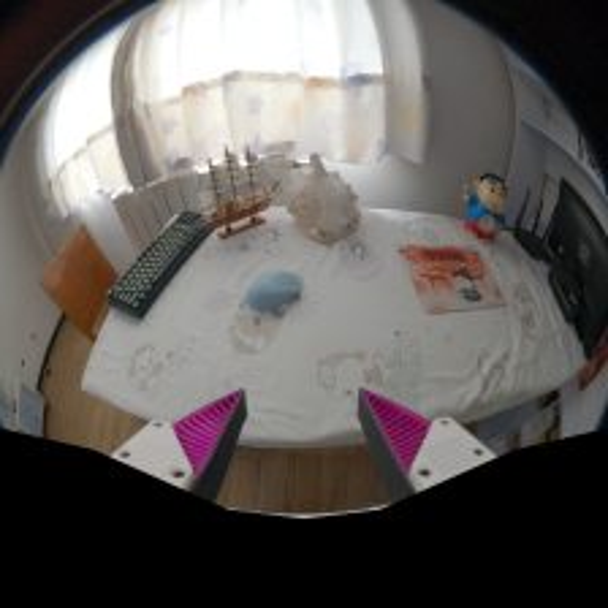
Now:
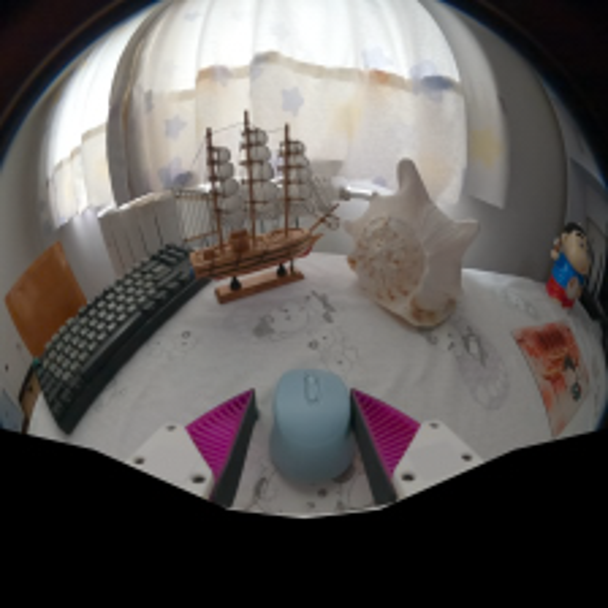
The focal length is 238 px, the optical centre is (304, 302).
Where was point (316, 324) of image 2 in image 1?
[269, 242]
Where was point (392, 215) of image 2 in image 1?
[306, 185]
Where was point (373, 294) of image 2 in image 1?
[301, 226]
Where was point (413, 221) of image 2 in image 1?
[316, 187]
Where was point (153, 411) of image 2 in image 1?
[194, 288]
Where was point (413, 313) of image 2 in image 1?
[320, 234]
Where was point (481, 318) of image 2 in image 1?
[372, 237]
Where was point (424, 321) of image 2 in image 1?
[327, 238]
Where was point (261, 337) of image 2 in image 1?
[243, 251]
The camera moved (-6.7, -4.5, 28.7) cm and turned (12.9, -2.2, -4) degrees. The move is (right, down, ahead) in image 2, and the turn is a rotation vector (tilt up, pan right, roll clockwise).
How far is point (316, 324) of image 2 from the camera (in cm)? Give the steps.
In image 1: (269, 242)
Lens distortion: small
Without the rotation = (269, 242) rotated by (-12.9, 2.2, 4) degrees = (282, 295)
Shift in x = 282 - 316 = -34 px
Pixels from centre = 282 - 304 = -22 px
Depth = (focal length * move right - pixels from centre * move ahead) / shift = (238 * (-6.7) - (-22) * 28.7) / (-34) = (-1594.6 - (-631.4)) / (-34) = -963.2 / (-34) = 28.3 cm
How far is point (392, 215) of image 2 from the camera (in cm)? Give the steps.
In image 1: (306, 185)
Lens distortion: too large to triangulate
Depth by eye ~ 26.6 cm
